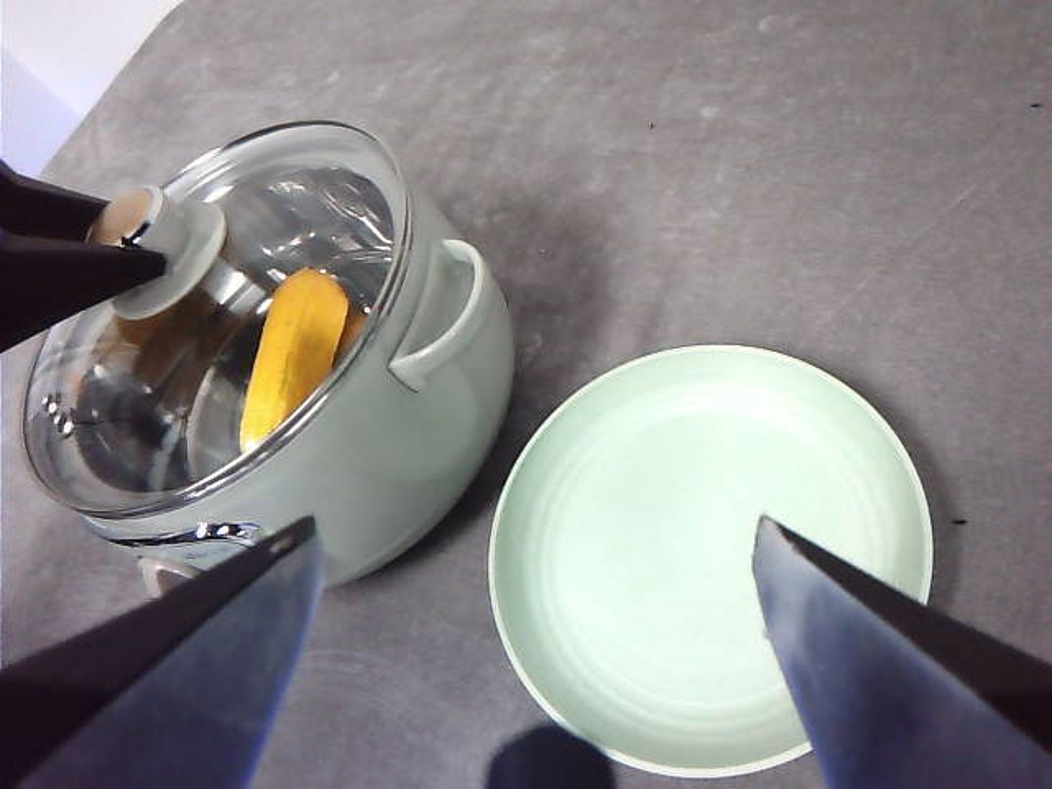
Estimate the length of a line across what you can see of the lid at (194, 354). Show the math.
True size ≈ 23.7 cm
Opposite edges: (73, 505), (371, 136)
Apparent size = √((371 - 73)² + (505 - 136)²) = 474 px
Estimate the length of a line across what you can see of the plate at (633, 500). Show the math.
True size ≈ 19.9 cm
Opposite edges: (565, 727), (837, 380)
Apparent size = √((837 - 565)² + (727 - 380)²) = 441 px
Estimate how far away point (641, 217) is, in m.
0.482
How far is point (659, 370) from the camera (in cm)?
39.2
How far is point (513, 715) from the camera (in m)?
0.356
